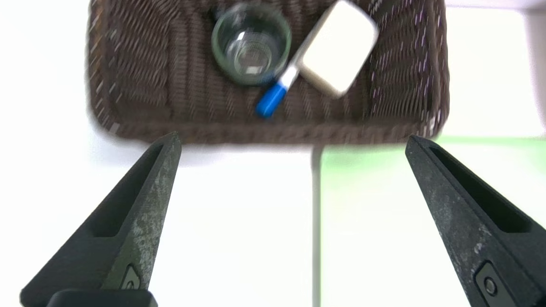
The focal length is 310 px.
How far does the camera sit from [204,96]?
34.1 centimetres

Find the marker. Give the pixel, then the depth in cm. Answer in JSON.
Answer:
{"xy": [277, 88], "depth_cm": 33.2}

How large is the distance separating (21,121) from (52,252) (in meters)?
0.15

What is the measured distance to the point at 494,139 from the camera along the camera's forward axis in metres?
0.36

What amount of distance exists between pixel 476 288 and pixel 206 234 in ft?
0.92

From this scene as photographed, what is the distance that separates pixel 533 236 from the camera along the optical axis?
0.07 metres

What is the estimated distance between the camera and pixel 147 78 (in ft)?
1.00

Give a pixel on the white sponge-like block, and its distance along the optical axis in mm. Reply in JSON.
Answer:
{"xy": [336, 47], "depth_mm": 323}

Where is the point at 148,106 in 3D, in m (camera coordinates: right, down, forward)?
(-0.122, -0.046, 0.298)

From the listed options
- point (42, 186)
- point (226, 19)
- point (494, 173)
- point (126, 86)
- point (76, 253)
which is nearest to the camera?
point (76, 253)

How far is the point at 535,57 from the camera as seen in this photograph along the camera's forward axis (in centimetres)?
38.5

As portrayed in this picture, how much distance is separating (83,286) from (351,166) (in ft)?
1.02

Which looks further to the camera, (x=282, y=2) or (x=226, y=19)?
(x=282, y=2)

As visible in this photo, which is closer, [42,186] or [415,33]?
[415,33]

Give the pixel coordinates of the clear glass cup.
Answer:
[251,43]

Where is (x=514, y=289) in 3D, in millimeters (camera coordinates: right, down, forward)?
(54, 30, 68)

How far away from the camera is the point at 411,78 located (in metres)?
0.29

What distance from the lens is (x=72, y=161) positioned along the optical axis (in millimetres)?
333

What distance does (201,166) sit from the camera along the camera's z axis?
340mm

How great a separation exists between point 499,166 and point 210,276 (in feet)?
1.14
